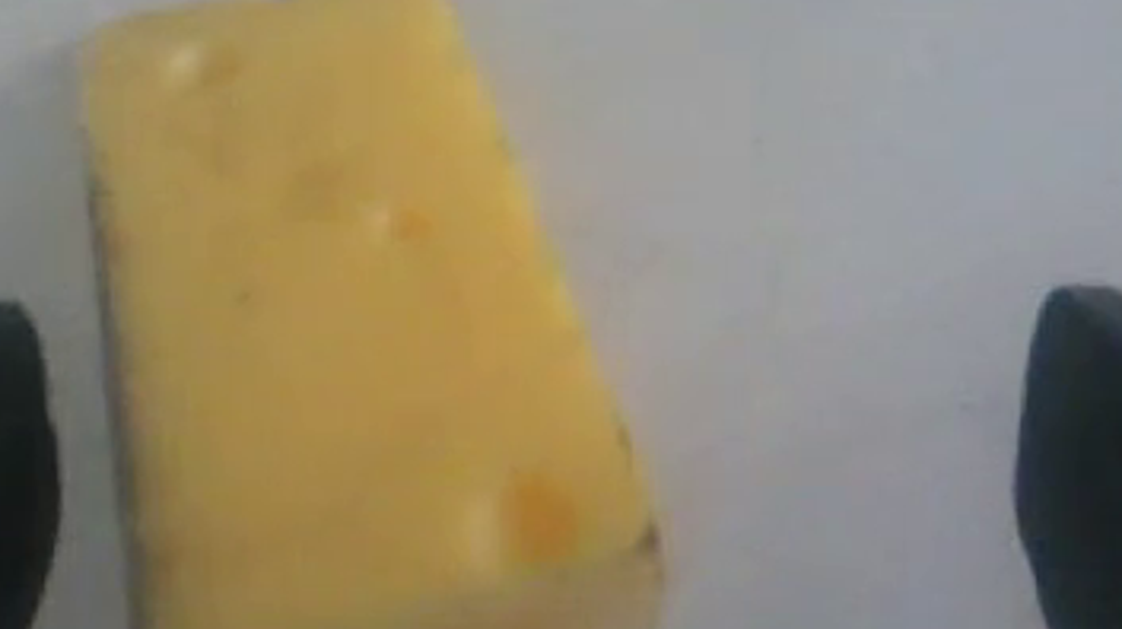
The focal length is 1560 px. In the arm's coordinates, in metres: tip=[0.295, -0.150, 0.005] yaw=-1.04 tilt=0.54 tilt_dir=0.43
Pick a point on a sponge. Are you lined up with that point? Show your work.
Sponge: at (363, 373)
Going straight down, the gripper lands at: (562, 527)
Error right in the picture ≈ -0.015 m
Error up in the picture ≈ 0.011 m
Picture right, in the arm's axes = (cos(yaw), sin(yaw)) = (cos(-1.04), sin(-1.04)) = (0.506, -0.862)
Picture up, in the arm's axes = (-sin(yaw), cos(yaw)) = (0.862, 0.506)
Move = error right × picture right + error up × picture up = -0.015 × (0.506, -0.862) + 0.011 × (0.862, 0.506) = (0.002, 0.018) m
Goal = tip + move = (0.295, -0.150) + (0.002, 0.018) = (0.297, -0.132) m
Length of the move = √(0.002² + 0.018²) = 0.018 m
Lined up (within 0.02 m)? 0.018 < 0.02, so yes
